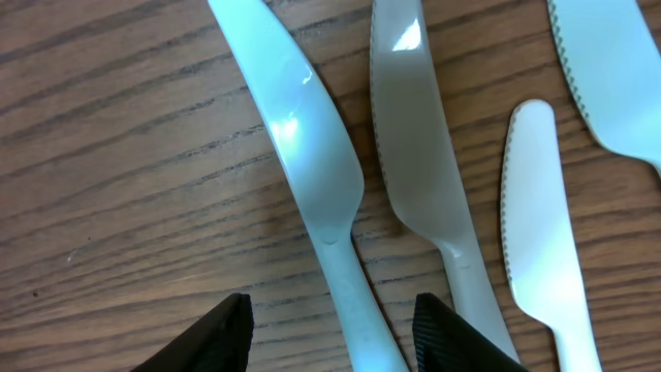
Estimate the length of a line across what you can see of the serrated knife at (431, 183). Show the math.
Physical size ≈ 2.4 cm
Edges: (388, 196), (460, 176)
Size in pixels = √((460 - 388)² + (196 - 176)²) = 75 px
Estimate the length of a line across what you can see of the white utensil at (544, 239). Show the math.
Physical size ≈ 2.3 cm
Edges: (503, 247), (571, 234)
Size in pixels = √((571 - 503)² + (247 - 234)²) = 69 px
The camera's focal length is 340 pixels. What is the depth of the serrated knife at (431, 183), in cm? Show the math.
Distance from the camera = focal length × physical size / size in pixels = 340 × 2.4 / 75 = 10.9 cm
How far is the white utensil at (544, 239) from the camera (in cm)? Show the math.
Distance from the camera = focal length × physical size / size in pixels = 340 × 2.3 / 69 = 11.3 cm
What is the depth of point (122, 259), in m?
0.12
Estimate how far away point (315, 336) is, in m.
0.13
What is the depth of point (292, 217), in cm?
11.2
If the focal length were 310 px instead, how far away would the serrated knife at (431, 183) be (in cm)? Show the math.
Distance from the camera = focal length × physical size / size in pixels = 310 × 2.4 / 75 = 9.9 cm
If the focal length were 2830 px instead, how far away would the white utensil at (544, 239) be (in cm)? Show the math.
Distance from the camera = focal length × physical size / size in pixels = 2830 × 2.3 / 69 = 94.3 cm
